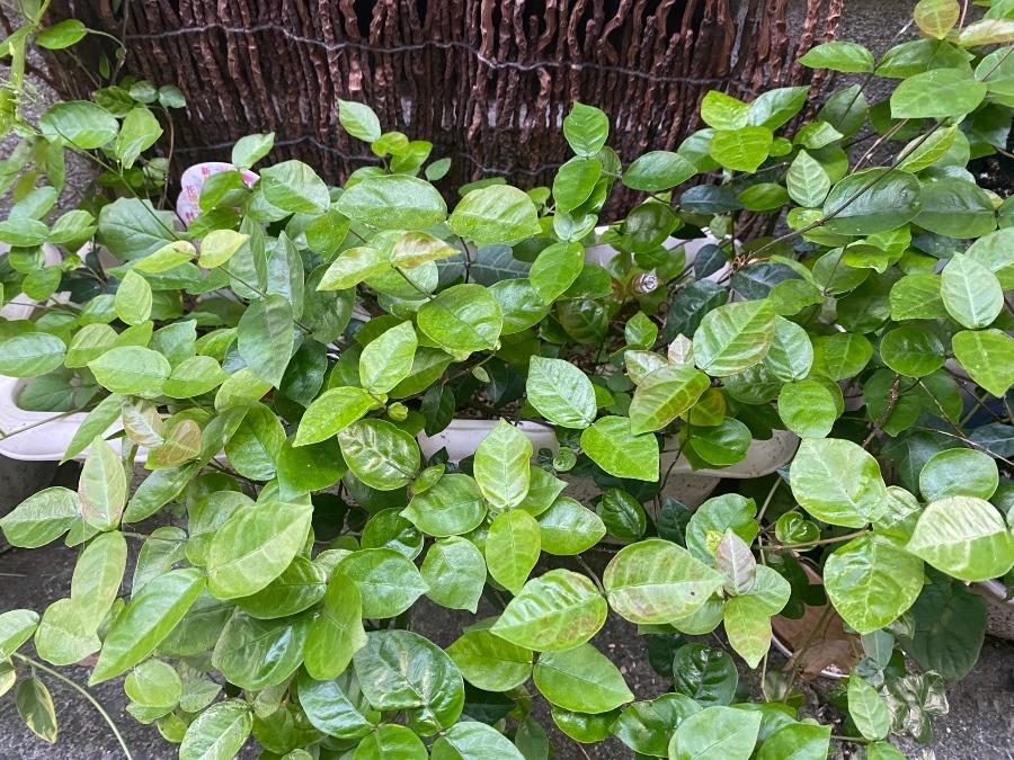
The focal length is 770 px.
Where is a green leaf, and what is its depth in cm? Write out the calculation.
Position in the image: (658, 582)
Endpoints: (602, 580), (722, 582)
Size in pixels = √((722 − 602)² + (582 − 580)²) = 120 px
Actual size ≈ 6.2 cm
Depth = focal length × actual size ÷ size in pixels = 770 × 6.2 ÷ 120 = 39.8 cm
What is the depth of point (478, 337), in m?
0.437
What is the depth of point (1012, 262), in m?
0.440
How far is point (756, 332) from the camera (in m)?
0.443
